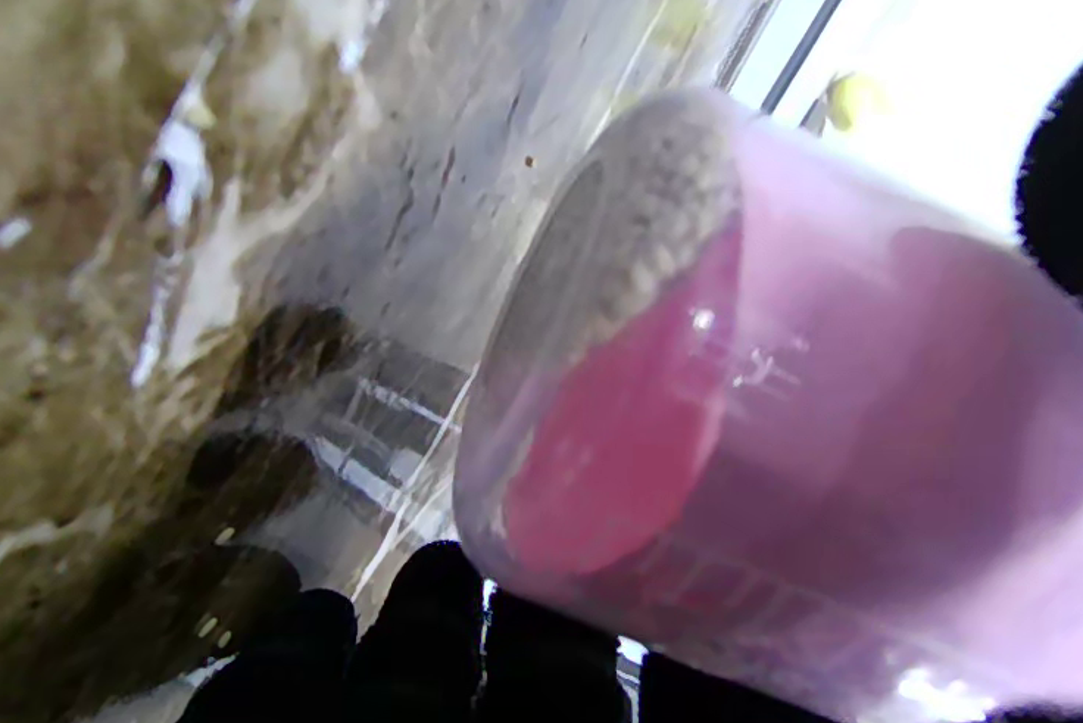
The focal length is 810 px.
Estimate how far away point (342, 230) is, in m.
0.10
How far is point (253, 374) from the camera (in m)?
0.10
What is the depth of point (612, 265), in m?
0.08
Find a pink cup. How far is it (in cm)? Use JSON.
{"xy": [786, 467], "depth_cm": 8.0}
